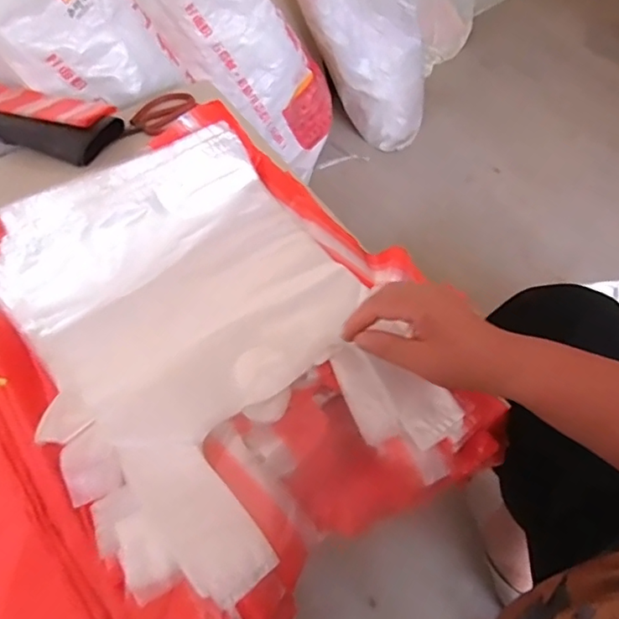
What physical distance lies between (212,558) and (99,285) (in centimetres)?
29.8

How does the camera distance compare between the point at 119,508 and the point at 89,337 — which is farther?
the point at 89,337

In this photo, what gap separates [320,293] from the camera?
0.571 meters

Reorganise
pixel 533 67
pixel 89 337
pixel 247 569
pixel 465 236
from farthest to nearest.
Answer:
pixel 533 67, pixel 465 236, pixel 89 337, pixel 247 569

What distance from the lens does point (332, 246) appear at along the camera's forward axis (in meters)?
0.612

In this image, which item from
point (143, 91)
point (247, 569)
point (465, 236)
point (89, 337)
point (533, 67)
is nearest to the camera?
point (247, 569)

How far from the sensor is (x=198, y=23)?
1.101 meters

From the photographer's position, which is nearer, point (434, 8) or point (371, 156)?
point (371, 156)

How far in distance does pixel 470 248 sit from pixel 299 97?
55.7 centimetres

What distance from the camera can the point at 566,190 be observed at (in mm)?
1356

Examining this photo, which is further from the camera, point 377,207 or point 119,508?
point 377,207

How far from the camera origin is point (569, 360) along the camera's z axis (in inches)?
16.67

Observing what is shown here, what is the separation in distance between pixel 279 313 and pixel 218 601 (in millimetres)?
257

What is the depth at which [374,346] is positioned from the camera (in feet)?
1.494

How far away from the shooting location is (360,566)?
0.890 meters

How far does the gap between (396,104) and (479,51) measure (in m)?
0.418

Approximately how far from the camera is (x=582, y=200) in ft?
4.390

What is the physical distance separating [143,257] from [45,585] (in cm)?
32.0

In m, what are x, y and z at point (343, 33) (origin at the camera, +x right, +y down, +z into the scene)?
(0.082, -0.662, 1.275)

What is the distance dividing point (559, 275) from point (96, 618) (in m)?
1.157

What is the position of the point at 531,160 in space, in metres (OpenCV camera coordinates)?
(0.597, -0.400, 1.414)

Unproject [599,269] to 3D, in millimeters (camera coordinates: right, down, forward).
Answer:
(689, -95, 1253)

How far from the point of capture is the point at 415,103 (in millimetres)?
1440
